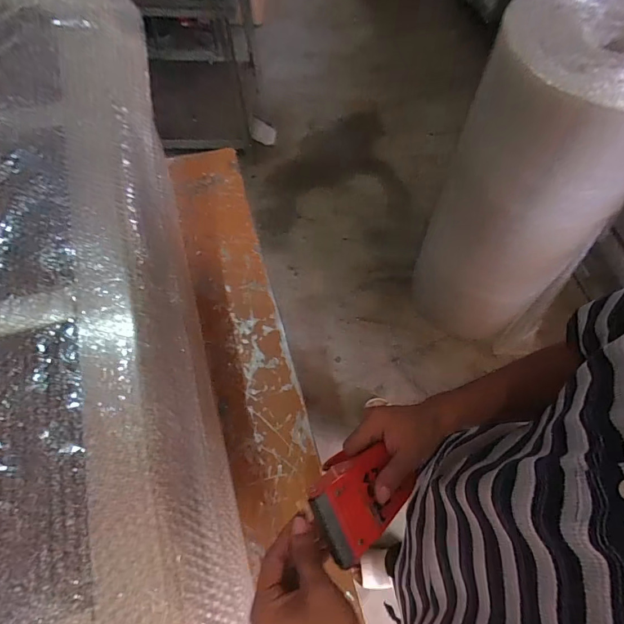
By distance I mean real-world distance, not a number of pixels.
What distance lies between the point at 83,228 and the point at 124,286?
0.107m

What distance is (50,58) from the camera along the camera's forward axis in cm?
71.8

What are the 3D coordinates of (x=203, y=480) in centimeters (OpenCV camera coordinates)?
(-11.9, 19.1, 42.5)

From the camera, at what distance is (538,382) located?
404 millimetres

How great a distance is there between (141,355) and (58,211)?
24.0 centimetres

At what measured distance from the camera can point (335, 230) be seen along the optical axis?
1.874 m

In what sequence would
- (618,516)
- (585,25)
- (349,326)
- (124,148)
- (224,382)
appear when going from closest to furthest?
(618,516), (124,148), (224,382), (585,25), (349,326)

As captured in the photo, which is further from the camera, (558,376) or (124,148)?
(124,148)

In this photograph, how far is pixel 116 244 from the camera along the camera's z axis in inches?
20.82

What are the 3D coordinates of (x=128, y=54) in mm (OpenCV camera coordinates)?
(-333, -472, 795)

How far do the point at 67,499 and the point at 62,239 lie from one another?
31.5 centimetres

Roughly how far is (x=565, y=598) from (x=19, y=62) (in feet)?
3.174

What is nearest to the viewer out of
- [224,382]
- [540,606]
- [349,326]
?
[540,606]

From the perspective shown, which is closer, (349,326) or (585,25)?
(585,25)

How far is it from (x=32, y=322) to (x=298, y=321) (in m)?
1.276

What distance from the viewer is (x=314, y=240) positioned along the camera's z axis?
186.0 cm

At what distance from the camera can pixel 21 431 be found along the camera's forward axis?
40.1cm

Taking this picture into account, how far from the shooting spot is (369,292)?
1.776 m

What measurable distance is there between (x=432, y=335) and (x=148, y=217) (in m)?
1.324

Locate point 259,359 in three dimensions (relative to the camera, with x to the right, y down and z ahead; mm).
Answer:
(-97, 97, 756)

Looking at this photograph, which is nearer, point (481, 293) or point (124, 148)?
point (124, 148)

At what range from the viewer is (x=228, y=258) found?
2.880ft

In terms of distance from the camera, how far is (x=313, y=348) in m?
1.634
